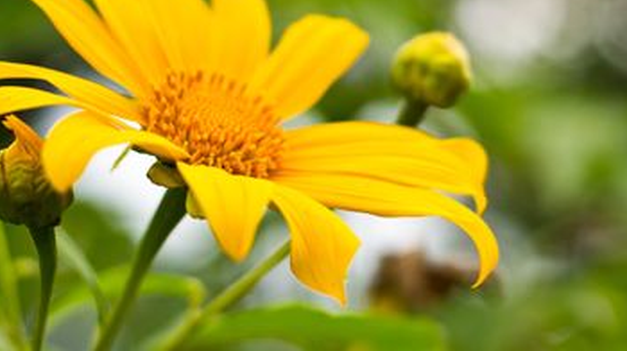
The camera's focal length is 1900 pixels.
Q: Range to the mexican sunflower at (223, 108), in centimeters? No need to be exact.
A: 38
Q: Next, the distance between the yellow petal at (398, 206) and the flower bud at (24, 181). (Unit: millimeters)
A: 67
